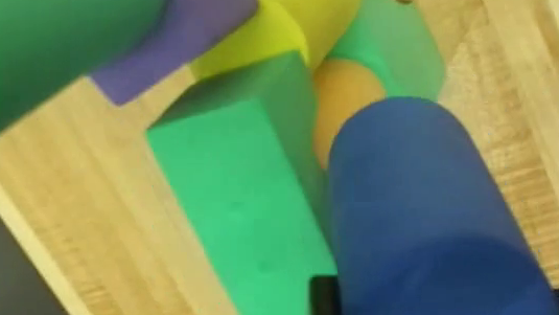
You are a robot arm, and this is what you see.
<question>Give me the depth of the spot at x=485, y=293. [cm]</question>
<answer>14.2 cm</answer>
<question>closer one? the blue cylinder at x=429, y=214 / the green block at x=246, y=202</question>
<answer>the blue cylinder</answer>
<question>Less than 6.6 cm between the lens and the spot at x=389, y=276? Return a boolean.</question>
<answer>false</answer>
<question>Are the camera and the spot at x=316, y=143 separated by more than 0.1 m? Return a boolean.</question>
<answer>true</answer>
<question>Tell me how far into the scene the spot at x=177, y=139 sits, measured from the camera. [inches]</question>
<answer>8.0 in</answer>
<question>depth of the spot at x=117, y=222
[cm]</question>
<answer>48.2 cm</answer>
